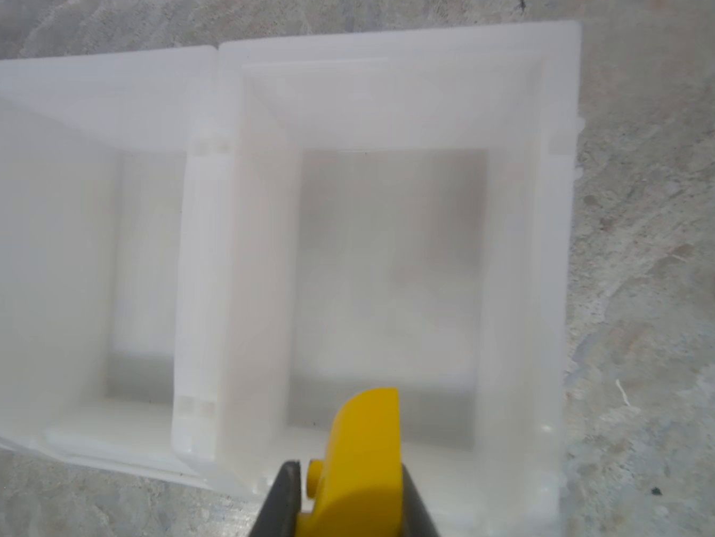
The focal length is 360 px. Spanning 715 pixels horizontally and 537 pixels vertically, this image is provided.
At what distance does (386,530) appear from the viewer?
7.1 cm

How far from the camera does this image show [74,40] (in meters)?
0.236

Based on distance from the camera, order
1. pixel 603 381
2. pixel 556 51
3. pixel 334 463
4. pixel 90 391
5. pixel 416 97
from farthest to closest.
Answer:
pixel 90 391 → pixel 603 381 → pixel 416 97 → pixel 556 51 → pixel 334 463

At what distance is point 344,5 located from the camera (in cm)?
20.6

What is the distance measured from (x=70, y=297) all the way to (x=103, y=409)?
0.064 metres

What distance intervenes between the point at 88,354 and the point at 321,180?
0.167 meters

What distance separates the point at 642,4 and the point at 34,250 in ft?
1.042

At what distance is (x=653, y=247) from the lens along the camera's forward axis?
17.6cm

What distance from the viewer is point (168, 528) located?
0.212 metres

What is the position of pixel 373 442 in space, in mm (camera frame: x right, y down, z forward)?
(4, 39, 84)

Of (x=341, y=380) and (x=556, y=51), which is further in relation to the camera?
(x=341, y=380)

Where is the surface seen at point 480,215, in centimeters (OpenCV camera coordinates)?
(6.3, -2.5, 18.8)

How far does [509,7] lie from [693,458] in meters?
0.223

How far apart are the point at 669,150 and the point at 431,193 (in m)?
0.111

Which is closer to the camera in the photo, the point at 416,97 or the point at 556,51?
the point at 556,51

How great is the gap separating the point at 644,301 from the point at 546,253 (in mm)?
105

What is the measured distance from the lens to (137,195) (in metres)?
0.220

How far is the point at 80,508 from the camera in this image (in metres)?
0.223

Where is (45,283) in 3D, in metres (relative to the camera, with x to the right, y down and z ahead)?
(-0.160, 0.007, 0.178)

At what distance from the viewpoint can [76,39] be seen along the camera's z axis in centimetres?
23.6

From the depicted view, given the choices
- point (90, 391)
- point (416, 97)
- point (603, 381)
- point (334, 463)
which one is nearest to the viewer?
point (334, 463)

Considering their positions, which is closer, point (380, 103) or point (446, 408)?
point (380, 103)

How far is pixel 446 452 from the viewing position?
0.183 metres
